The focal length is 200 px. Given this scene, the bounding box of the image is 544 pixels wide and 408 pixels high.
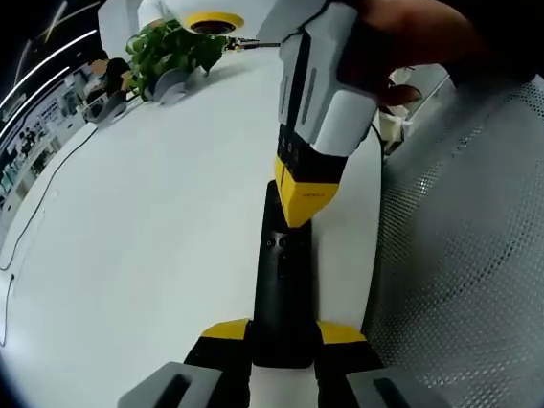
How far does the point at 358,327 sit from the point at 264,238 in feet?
0.31

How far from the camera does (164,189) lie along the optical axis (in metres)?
0.21

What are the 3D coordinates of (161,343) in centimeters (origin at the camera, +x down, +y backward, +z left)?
(10.0, -10.7, 8.5)

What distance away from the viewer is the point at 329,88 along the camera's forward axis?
2.52 inches

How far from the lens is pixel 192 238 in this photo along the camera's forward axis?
0.543 ft

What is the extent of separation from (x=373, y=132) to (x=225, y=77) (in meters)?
0.49

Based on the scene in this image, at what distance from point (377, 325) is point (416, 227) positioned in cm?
8.1

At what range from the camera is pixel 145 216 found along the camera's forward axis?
0.19 metres

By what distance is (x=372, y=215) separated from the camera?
170 millimetres

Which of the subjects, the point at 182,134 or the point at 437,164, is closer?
the point at 437,164

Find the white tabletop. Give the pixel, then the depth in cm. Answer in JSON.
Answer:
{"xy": [141, 233], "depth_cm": 17.3}

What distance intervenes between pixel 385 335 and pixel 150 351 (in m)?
0.17

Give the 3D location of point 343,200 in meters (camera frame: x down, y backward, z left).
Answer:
(-0.004, -0.183, -0.067)

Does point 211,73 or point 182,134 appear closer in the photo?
point 182,134

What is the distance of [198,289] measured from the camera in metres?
0.14

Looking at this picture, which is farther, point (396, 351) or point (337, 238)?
point (337, 238)

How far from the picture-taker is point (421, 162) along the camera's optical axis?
144mm

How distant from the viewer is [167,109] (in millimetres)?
390
